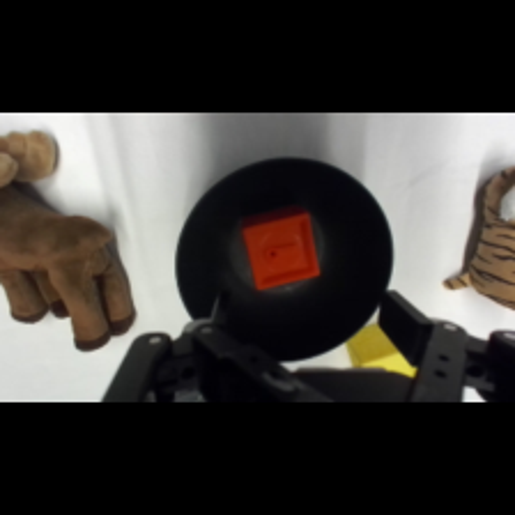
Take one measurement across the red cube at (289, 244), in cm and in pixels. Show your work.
Actual size ≈ 5.5 cm
Edges: (249, 255), (314, 239)
Size in pixels = sqrt((314 - 249)^2 + (255 - 239)^2) = 67 px
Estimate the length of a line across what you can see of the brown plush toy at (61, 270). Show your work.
Actual size ≈ 19.4 cm
Edges: (20, 135), (85, 350)
Size in pixels = sqrt((85 - 20)^2 + (350 - 135)^2) = 225 px
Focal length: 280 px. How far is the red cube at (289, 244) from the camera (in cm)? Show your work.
Depth = focal length * actual size / size in pixels = 280 * 5.5 / 67 = 23.0 cm
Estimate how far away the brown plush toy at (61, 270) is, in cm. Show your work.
Depth = focal length * actual size / size in pixels = 280 * 19.4 / 225 = 24.1 cm
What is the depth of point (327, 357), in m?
0.333
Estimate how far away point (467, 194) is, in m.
0.273
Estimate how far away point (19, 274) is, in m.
0.246
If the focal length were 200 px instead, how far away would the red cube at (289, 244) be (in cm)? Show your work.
Depth = focal length * actual size / size in pixels = 200 * 5.5 / 67 = 16.4 cm
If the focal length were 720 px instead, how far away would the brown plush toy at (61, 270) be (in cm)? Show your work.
Depth = focal length * actual size / size in pixels = 720 * 19.4 / 225 = 62.1 cm
